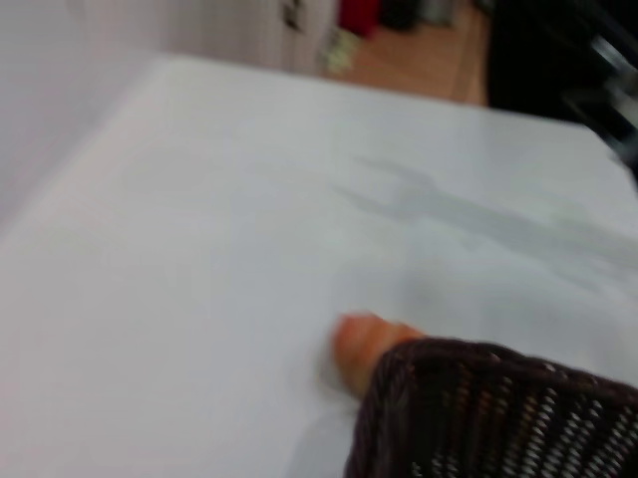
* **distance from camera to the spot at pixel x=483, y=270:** 25.6 inches
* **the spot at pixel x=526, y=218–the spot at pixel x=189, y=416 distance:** 18.1 inches
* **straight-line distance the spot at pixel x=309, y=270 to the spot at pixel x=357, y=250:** 2.5 inches
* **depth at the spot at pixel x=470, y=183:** 30.4 inches
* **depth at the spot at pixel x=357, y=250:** 25.7 inches
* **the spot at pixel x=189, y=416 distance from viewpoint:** 18.9 inches
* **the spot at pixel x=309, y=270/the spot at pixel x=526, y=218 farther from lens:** The spot at pixel x=526, y=218
